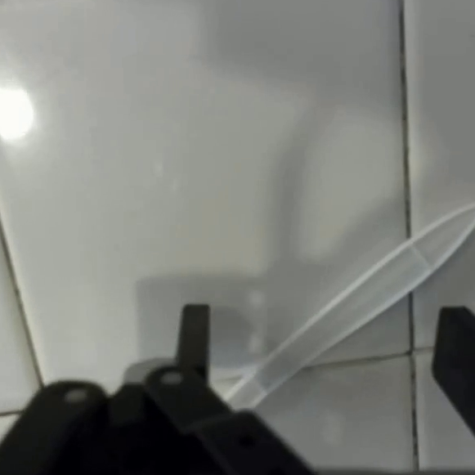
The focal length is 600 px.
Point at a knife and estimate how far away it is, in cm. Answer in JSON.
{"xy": [358, 311], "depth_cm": 17.5}
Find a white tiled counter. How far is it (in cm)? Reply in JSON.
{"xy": [150, 181], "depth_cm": 15.9}
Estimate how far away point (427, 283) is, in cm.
17.3
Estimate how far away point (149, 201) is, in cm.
16.0
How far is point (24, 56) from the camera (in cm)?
14.7
